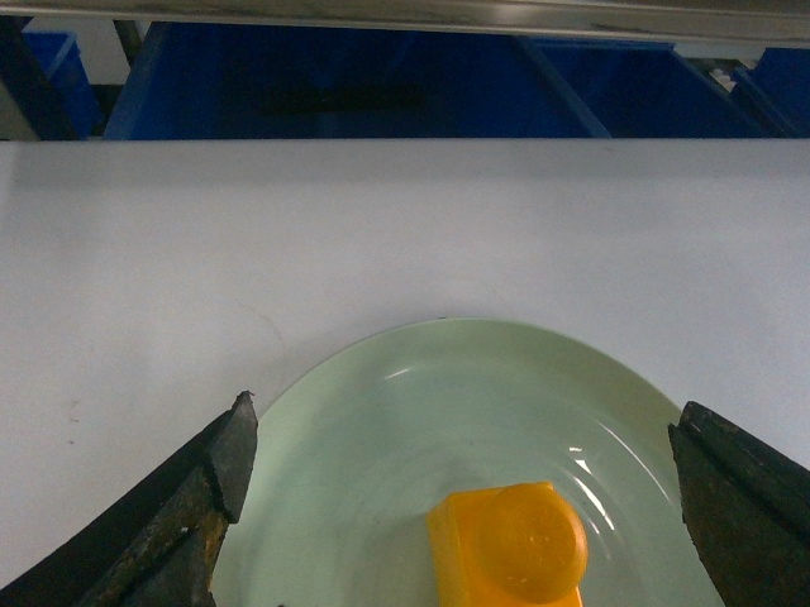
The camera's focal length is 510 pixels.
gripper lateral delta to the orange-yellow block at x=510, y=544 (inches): right by 0.5
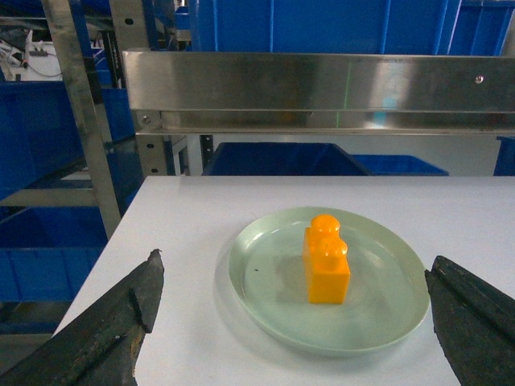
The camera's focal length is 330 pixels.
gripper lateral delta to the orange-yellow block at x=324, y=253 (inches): right by 1.6
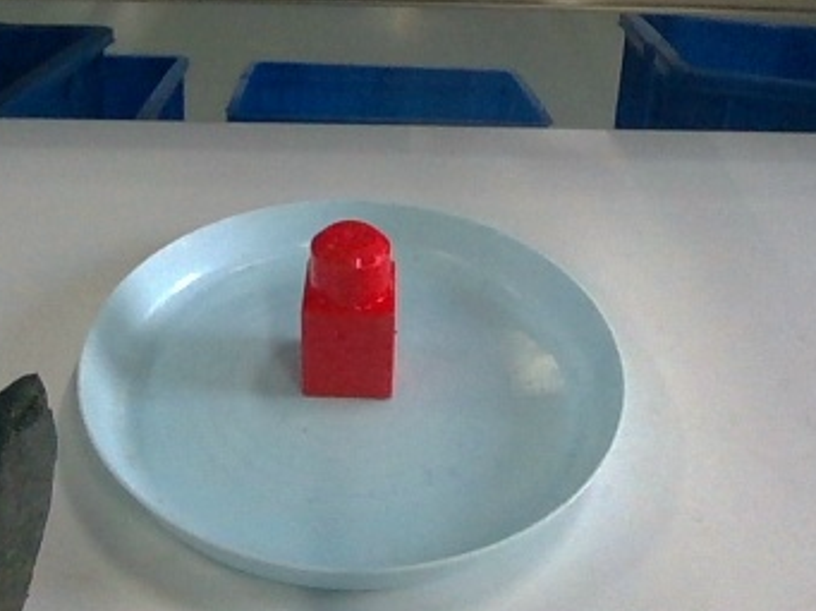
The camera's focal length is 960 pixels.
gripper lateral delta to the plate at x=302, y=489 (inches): left by 1.2
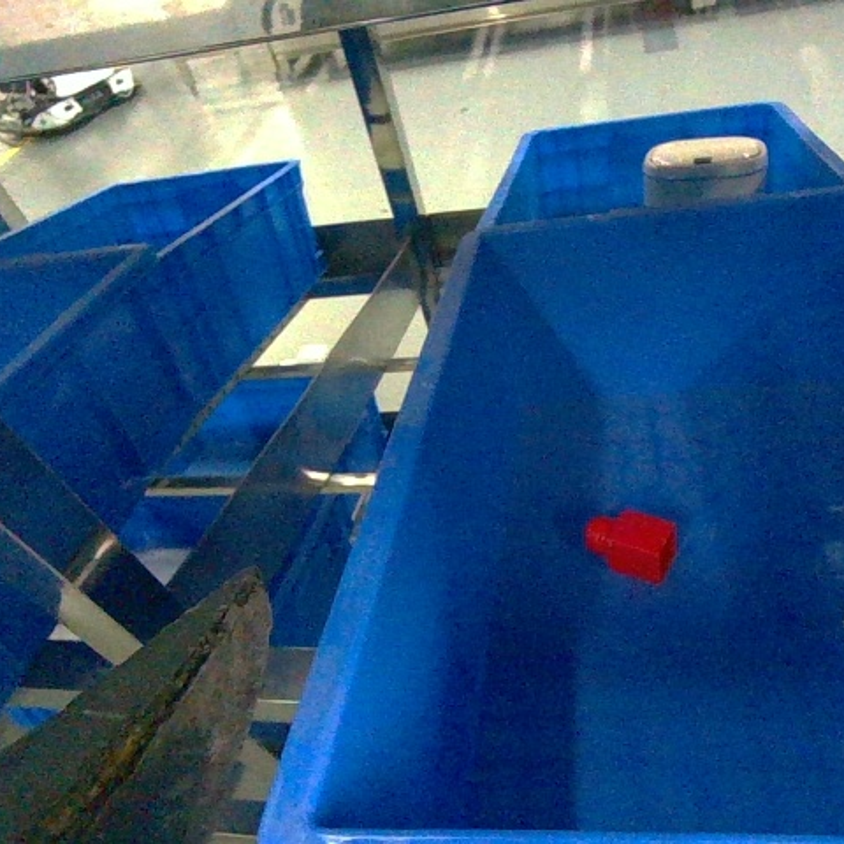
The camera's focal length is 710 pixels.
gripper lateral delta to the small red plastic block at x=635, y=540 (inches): right by 3.1
